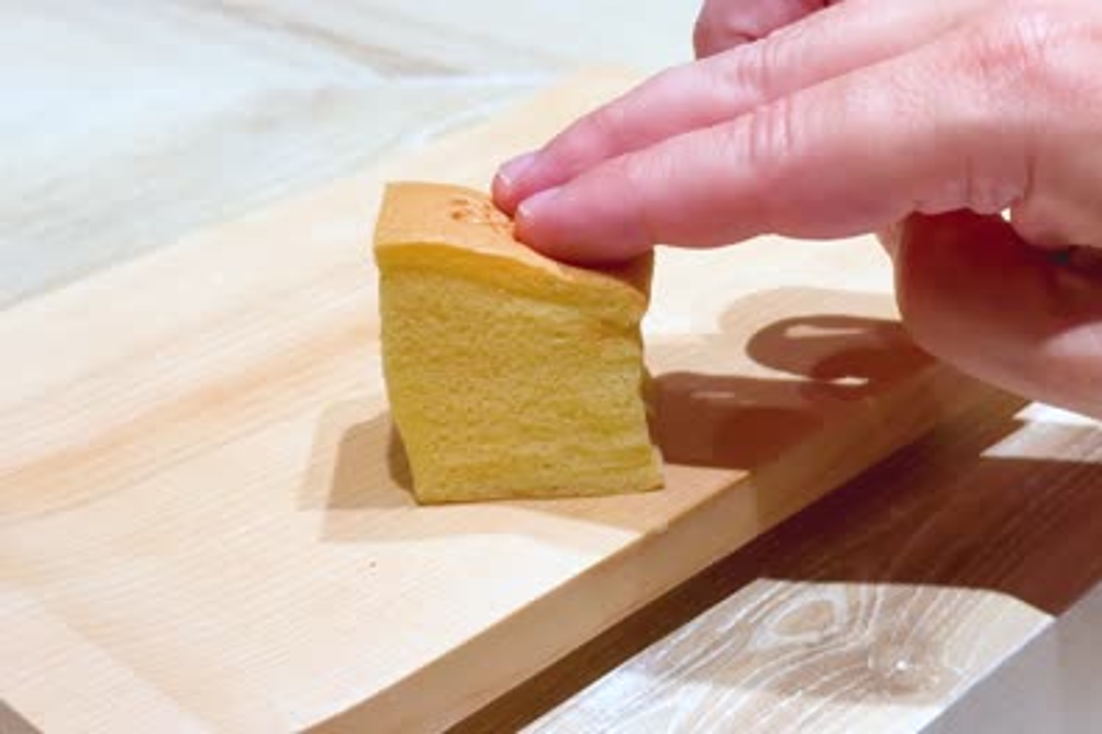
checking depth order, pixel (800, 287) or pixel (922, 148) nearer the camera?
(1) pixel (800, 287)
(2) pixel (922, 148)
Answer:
2
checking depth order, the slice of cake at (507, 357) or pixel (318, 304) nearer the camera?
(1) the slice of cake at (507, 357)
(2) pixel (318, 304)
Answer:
1
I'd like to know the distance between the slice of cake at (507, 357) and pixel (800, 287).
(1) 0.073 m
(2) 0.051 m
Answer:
1
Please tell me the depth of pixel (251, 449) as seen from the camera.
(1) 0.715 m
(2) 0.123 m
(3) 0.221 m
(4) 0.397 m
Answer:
4
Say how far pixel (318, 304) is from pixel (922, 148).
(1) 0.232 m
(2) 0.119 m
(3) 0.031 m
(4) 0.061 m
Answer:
2
